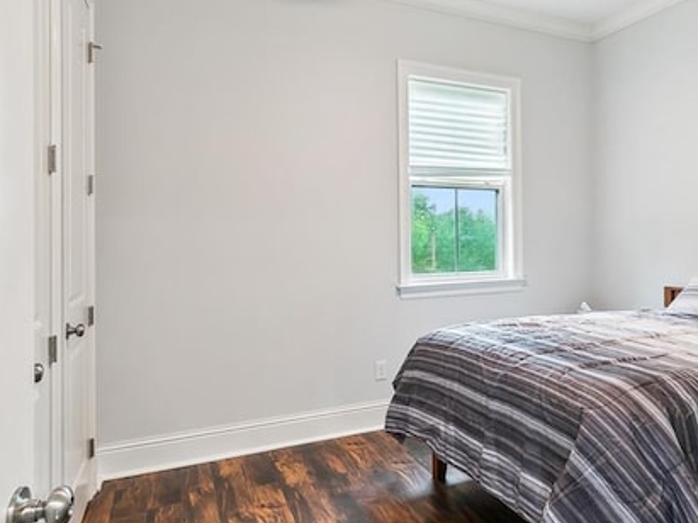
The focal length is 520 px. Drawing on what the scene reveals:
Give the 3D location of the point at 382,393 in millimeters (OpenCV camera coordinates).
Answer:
(241, 871, 3472)

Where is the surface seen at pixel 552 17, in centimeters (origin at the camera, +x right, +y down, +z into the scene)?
(159, -189, 381)

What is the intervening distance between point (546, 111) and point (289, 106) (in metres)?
2.06

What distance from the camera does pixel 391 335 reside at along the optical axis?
3.48m

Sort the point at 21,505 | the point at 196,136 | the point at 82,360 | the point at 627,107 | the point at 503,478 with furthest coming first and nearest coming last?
the point at 627,107 > the point at 196,136 > the point at 82,360 > the point at 503,478 > the point at 21,505

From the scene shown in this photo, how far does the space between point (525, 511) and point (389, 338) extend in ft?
6.03

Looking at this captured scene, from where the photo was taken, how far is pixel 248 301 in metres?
3.15

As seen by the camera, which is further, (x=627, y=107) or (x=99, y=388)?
(x=627, y=107)

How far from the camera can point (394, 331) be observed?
349 centimetres

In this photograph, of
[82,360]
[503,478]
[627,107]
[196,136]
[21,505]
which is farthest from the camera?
[627,107]

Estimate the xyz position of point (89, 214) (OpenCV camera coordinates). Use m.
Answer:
(-1.23, -0.23, 2.63)

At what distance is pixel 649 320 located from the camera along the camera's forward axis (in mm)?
2602

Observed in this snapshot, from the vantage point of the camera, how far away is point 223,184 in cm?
308

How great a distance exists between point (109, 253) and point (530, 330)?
86.9 inches

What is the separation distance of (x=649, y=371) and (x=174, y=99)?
2.70 meters

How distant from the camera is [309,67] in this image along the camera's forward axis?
10.6 feet

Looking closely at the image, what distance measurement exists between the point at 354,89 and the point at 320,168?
0.58 m

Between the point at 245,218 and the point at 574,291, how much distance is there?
104 inches

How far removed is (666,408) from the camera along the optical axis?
1514mm

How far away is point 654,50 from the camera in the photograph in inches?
137

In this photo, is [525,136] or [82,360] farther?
[525,136]

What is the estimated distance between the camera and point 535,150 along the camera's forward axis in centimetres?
388
